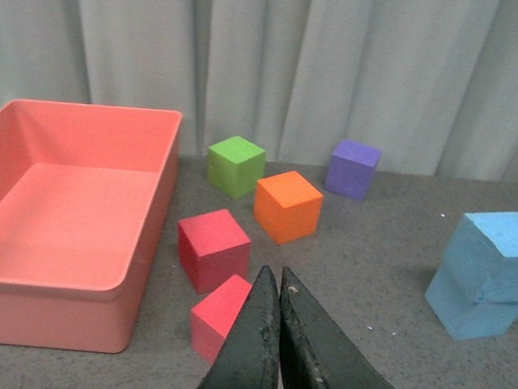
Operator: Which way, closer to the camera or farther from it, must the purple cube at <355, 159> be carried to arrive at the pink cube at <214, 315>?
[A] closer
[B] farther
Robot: A
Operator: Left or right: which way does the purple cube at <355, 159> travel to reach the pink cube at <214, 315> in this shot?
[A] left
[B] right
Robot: A
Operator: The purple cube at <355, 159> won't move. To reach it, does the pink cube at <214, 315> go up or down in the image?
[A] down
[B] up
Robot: B
